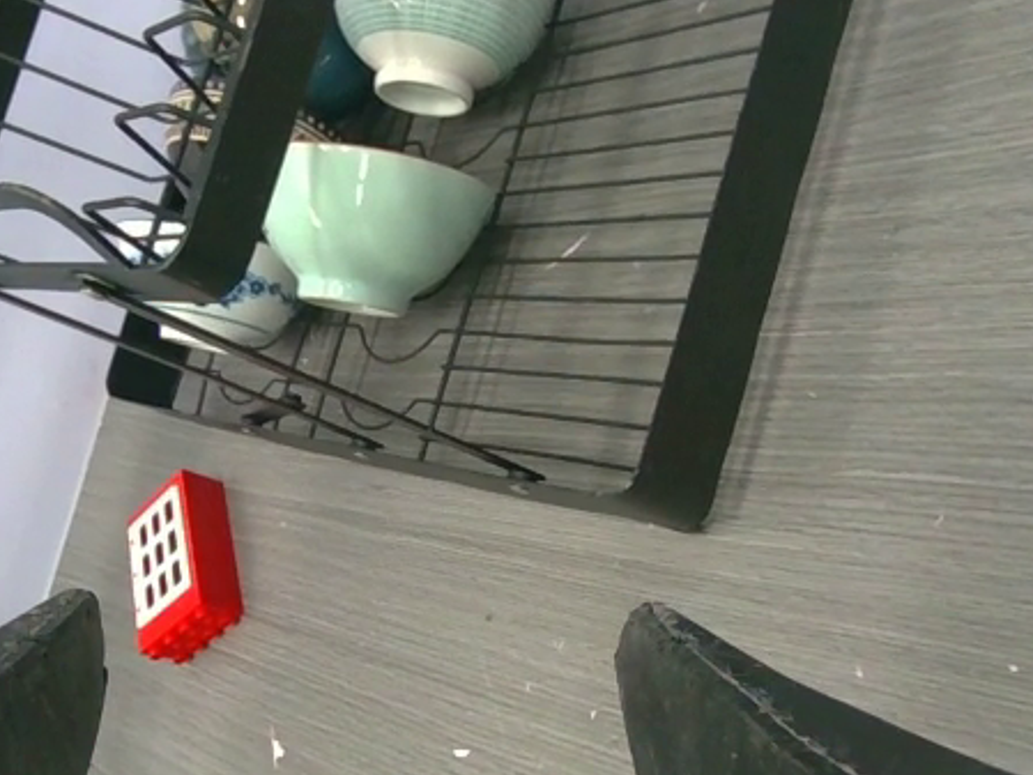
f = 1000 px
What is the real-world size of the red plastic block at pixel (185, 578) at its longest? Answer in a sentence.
The physical length of the red plastic block at pixel (185, 578) comes to roughly 10.5 cm.
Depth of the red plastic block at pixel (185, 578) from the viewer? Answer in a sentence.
The camera sees the red plastic block at pixel (185, 578) at a depth of 57.5 cm.
